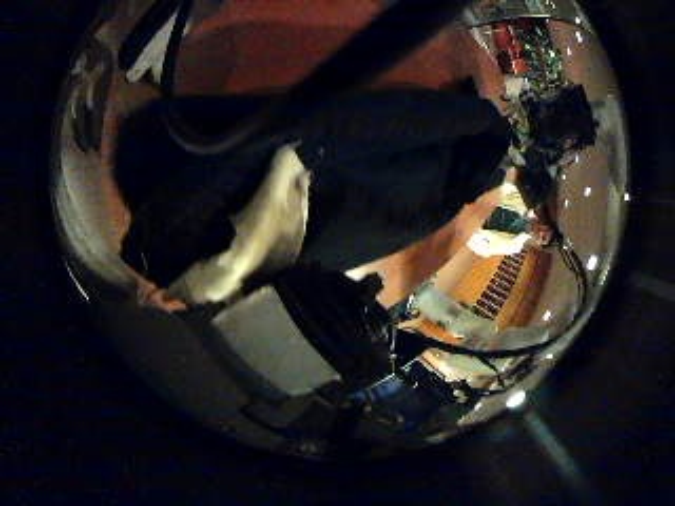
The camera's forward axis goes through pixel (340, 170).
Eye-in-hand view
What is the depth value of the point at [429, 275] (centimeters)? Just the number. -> 30.3
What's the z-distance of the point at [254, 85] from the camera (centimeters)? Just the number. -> 10.2
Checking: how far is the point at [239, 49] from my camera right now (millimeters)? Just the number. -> 89
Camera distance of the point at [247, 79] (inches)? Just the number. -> 3.9
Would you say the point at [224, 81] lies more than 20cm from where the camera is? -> no
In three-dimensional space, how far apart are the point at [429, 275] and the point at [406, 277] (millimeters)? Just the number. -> 114
